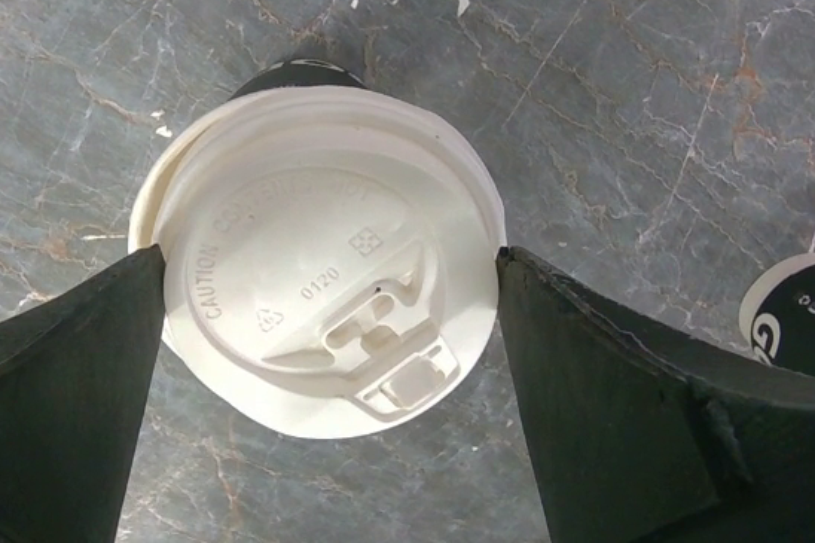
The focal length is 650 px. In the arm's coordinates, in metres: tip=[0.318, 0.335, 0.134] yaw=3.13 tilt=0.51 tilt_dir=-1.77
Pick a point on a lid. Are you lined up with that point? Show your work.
Lid: pixel (319, 204)
Where the gripper would land: (329, 260)
Offset right in the picture ≈ -0.002 m
Offset up in the picture ≈ 0.015 m
Picture right, in the arm's axes = (cos(yaw), sin(yaw)) = (cos(3.13), sin(3.13)) = (-1.000, 0.012)
Picture up, in the arm's axes = (-sin(yaw), cos(yaw)) = (-0.012, -1.000)
Move = offset right × picture right + offset up × picture up = -0.002 × (-1.000, 0.012) + 0.015 × (-0.012, -1.000) = (0.002, -0.015) m
Target = tip + move = (0.318, 0.335) + (0.002, -0.015) = (0.320, 0.320) m
Distance to move = √(0.002² + (-0.015)²) = 0.015 m
Lined up (within 0.02 m)? 0.015 < 0.02, so yes
